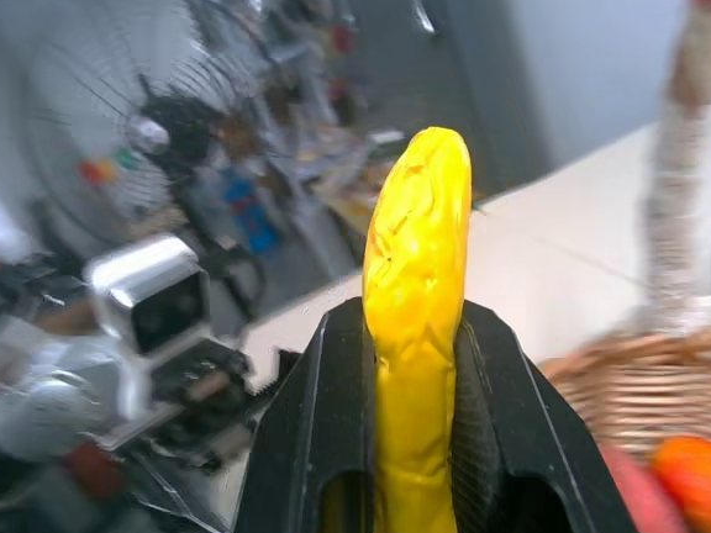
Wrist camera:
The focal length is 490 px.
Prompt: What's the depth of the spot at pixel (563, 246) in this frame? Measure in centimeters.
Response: 52.7 cm

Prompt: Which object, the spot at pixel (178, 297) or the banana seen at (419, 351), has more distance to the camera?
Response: the spot at pixel (178, 297)

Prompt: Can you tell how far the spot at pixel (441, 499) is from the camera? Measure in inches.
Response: 2.8 in

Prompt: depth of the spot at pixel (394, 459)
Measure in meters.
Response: 0.070 m

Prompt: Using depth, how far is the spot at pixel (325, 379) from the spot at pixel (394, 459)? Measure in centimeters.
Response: 1.6 cm

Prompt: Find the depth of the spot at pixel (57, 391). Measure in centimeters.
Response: 26.2 cm

